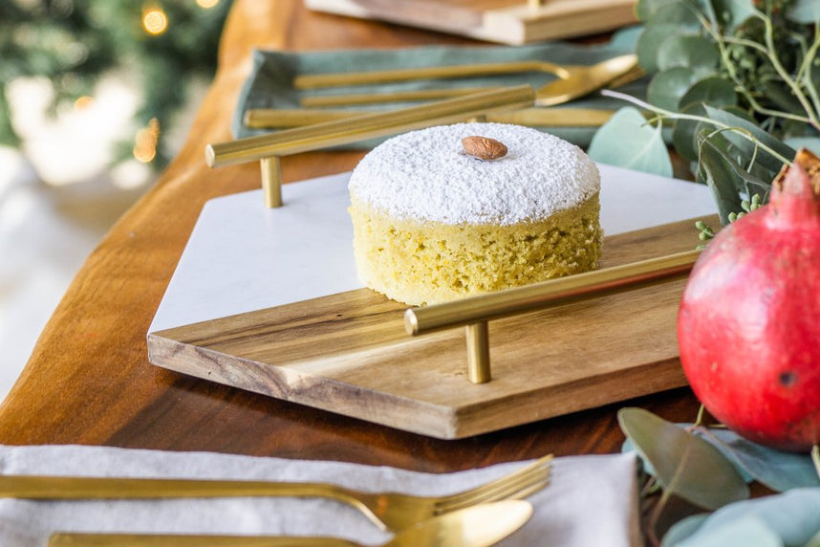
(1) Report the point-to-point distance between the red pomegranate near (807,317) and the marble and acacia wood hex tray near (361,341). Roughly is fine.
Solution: 21 cm
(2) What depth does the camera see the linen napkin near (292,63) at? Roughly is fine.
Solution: 113 cm
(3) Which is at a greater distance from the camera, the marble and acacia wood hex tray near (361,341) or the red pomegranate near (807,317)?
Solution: The marble and acacia wood hex tray
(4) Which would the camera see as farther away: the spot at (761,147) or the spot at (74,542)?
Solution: The spot at (761,147)
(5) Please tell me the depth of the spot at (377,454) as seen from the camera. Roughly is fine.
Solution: 77 cm
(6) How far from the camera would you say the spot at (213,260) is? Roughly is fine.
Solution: 90 cm
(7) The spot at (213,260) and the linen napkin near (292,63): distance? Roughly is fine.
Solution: 26 cm
